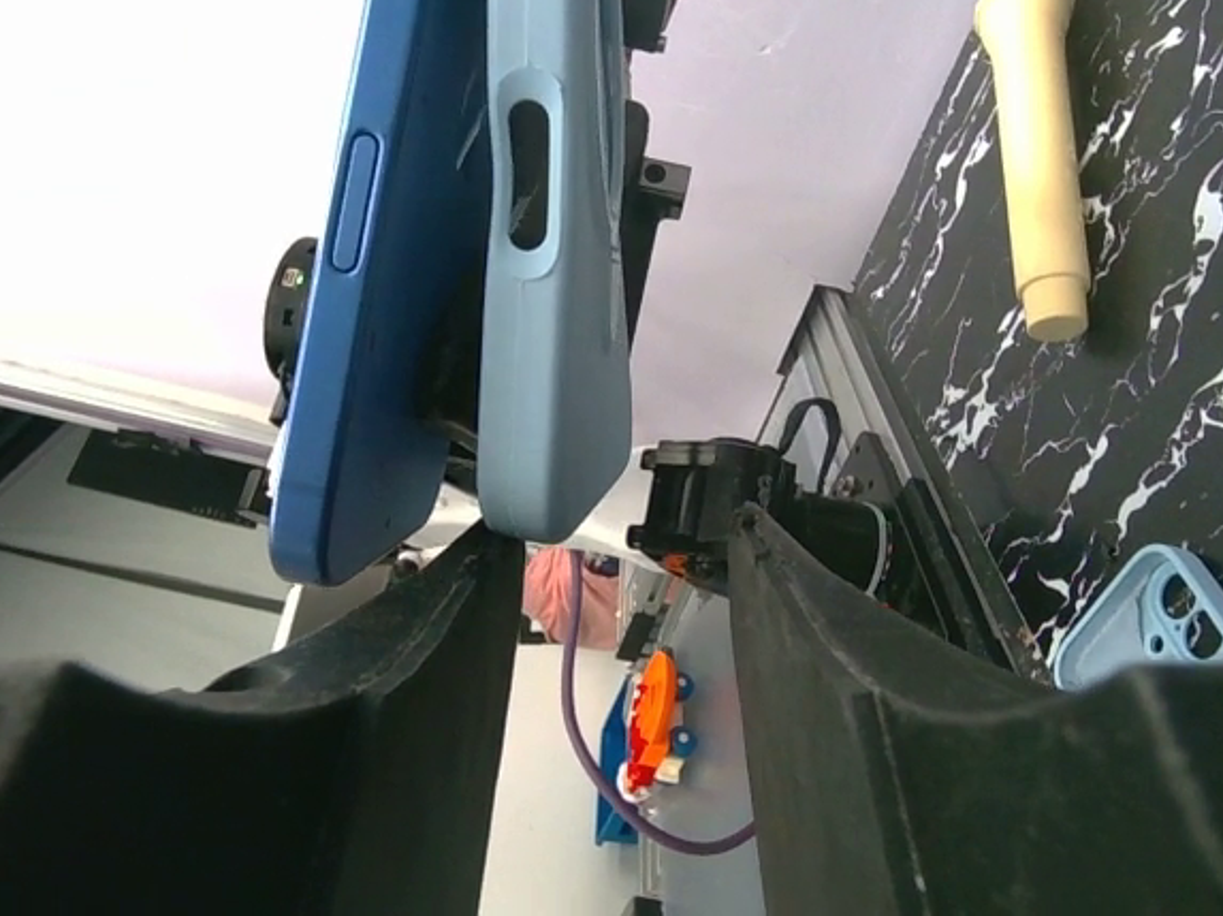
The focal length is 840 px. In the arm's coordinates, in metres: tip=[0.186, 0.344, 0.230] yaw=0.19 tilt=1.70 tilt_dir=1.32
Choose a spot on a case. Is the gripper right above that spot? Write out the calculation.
Case: at (558, 212)
Where the gripper would land: (624, 523)
Gap right in the picture: about 0.054 m, ignoring height (the point only appears left of the landing spot because of the viewpoint)
Gap up in the picture: about -0.024 m, ignoring height (the point only appears above the landing spot because of the viewpoint)
Picture right, in the arm's axes = (cos(yaw), sin(yaw)) = (cos(0.19), sin(0.19)) = (0.982, 0.189)
Picture up, in the arm's axes = (-sin(yaw), cos(yaw)) = (-0.189, 0.982)
Move = gap right * picture right + gap up * picture up = 0.054 * (0.982, 0.189) + (-0.024) * (-0.189, 0.982) = (0.058, -0.013) m
Goal = tip + move = (0.186, 0.344) + (0.058, -0.013) = (0.244, 0.331) m
Length of the move = sqrt(0.058^2 + (-0.013)^2) = 0.059 m
Lined up (within 0.02 m)? 0.059 >= 0.02, so no
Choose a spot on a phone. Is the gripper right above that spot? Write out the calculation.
Phone: at (366, 212)
Where the gripper would land: (624, 523)
Gap right in the picture: about 0.048 m, ignoring height (the point only appears left of the landing spot because of the viewpoint)
Gap up in the picture: about -0.027 m, ignoring height (the point only appears above the landing spot because of the viewpoint)
Picture right, in the arm's axes = (cos(yaw), sin(yaw)) = (cos(0.19), sin(0.19)) = (0.982, 0.189)
Picture up, in the arm's axes = (-sin(yaw), cos(yaw)) = (-0.189, 0.982)
Move = gap right * picture right + gap up * picture up = 0.048 * (0.982, 0.189) + (-0.027) * (-0.189, 0.982) = (0.052, -0.017) m
Goal = tip + move = (0.186, 0.344) + (0.052, -0.017) = (0.238, 0.327) m
Length of the move = sqrt(0.052^2 + (-0.017)^2) = 0.055 m
Lined up (within 0.02 m)? 0.055 >= 0.02, so no
